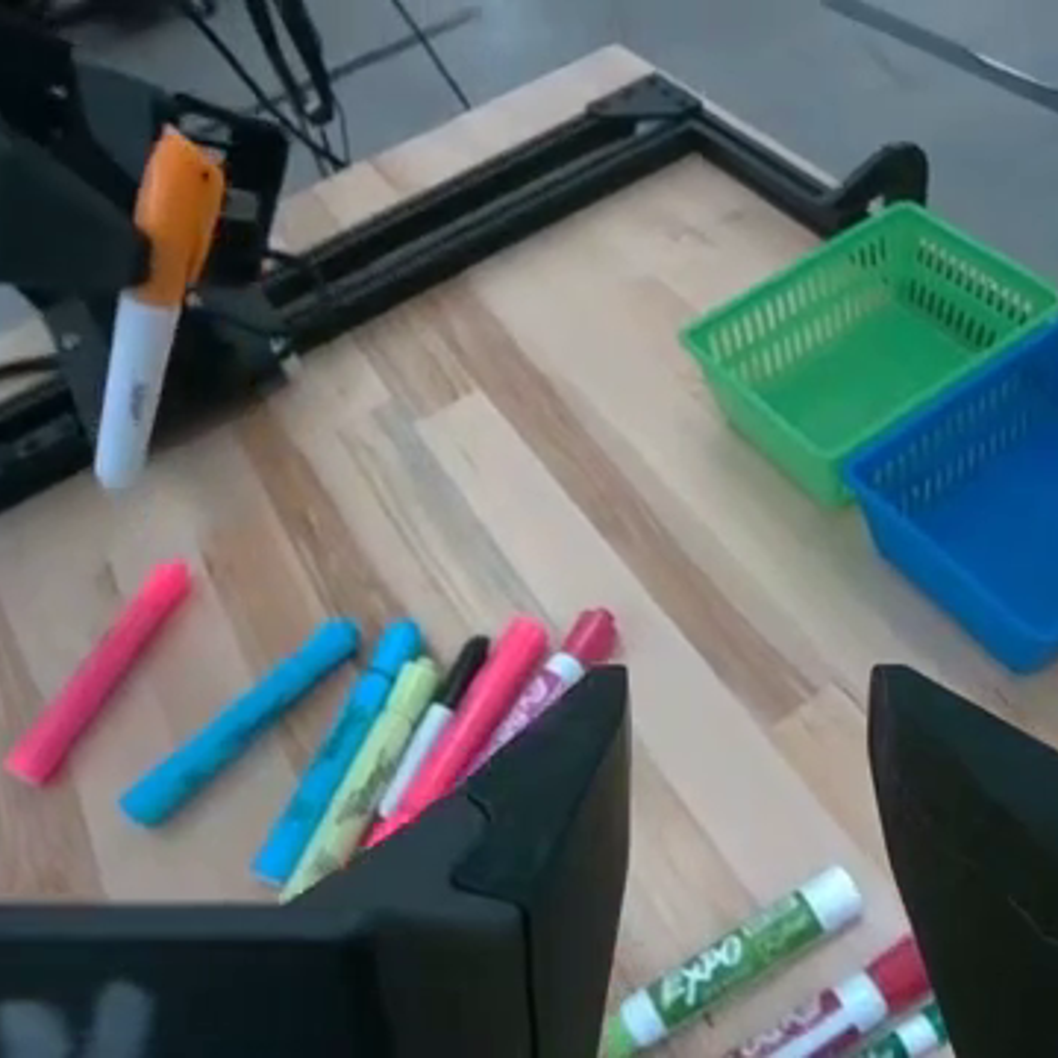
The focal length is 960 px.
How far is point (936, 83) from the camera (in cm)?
223.6
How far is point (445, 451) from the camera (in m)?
0.522
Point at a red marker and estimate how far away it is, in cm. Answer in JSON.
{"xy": [521, 645], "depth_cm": 42.1}
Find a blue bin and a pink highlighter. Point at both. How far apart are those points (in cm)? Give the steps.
Blue bin: at (1056, 480), depth ≈ 44.7 cm
Pink highlighter: at (39, 753), depth ≈ 42.6 cm
Gap in the image plane ≈ 48.1 cm
Depth gap = 44.7 - 42.6 = 2.1 cm
Total distance = sqrt(gap in the image plane^2 + depth gap^2) = sqrt(48.1^2 + 2.1^2) = 48.1 cm
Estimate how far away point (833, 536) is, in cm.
45.1
